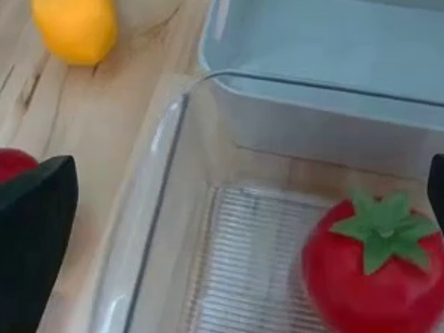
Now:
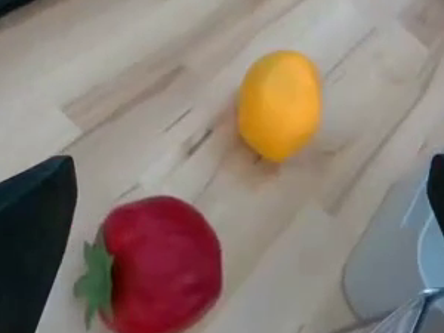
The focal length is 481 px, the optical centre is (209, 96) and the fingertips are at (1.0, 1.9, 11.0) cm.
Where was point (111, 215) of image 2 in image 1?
out of view
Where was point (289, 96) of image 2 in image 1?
[61, 3]
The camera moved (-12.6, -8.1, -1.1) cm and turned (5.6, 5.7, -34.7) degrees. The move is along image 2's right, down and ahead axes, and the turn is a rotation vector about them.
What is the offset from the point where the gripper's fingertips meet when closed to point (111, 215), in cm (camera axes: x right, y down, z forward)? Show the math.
In image 1: out of view, so can't triangulate
Depth by eye ≈ 23.5 cm
Right of the camera = (x - centre x) · depth / focal length = (111 - 209) · 23.5 / 481 = -4.8 cm
Down from the camera = (y - centre y) · depth / focal length = (215 - 96) · 23.5 / 481 = 5.8 cm
From the fingertips = (right, down, depth) - fingertips = (-4.8, 5.8, 23.5) - (1.0, 1.9, 11.0) = (-5.8, 3.9, 12.5) cm
If I closed now, would that point be between the fingertips? no
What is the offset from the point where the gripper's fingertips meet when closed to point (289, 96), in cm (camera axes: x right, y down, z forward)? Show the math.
In image 1: (61, 3)
Lens distortion: small
With the camera's turn undone = (61, 3) rotated by (-5.6, -5.7, 34.7) degrees = (81, -35)
Disparity in x = 81 - 289 = -208 px
Pixels from centre = 81 - 209 = -128 px
Depth = (focal length · move right - pixels from centre · move ahead) / disparity = (481 · (-12.6) - (-128) · (-1.1)) / (-208) = (-6060.6 - 140.8) / (-208) = -6201.4 / (-208) = 29.8 cm
Right of the camera = (x - centre x) · depth / focal length = (289 - 209) · 29.8 / 481 = 5.0 cm
Down from the camera = (y - centre y) · depth / focal length = (96 - 96) · 29.8 / 481 = 0.0 cm
From the fingertips = (right, down, depth) - fingertips = (5.0, 0.0, 29.8) - (1.0, 1.9, 11.0) = (4.0, -1.9, 18.8) cm
If I closed now, would that point be between the fingertips? no
